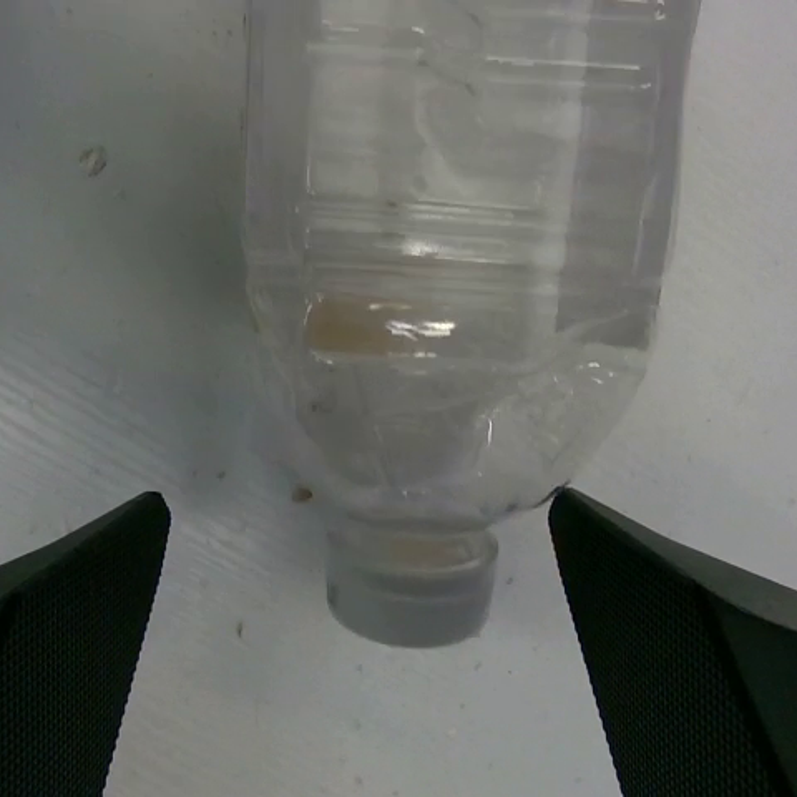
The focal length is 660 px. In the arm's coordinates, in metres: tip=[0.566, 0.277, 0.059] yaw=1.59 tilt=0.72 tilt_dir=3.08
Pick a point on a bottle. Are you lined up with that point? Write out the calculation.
Bottle: pixel (460, 161)
Going straight down, the gripper lands at: (352, 455)
Error right in the picture ≈ 0.029 m
Error up in the picture ≈ 0.079 m
Picture right, in the arm's axes = (cos(yaw), sin(yaw)) = (cos(1.59), sin(1.59)) = (-0.019, 1.000)
Picture up, in the arm's axes = (-sin(yaw), cos(yaw)) = (-1.000, -0.019)
Move = error right * picture right + error up * picture up = 0.029 * (-0.019, 1.000) + 0.079 * (-1.000, -0.019) = (-0.080, 0.027) m
New position = tip + move = (0.566, 0.277) + (-0.080, 0.027) = (0.486, 0.304) m
Length of the move = sqrt((-0.080)^2 + 0.027^2) = 0.084 m
Lined up (within 0.02 m)? 0.084 >= 0.02, so no
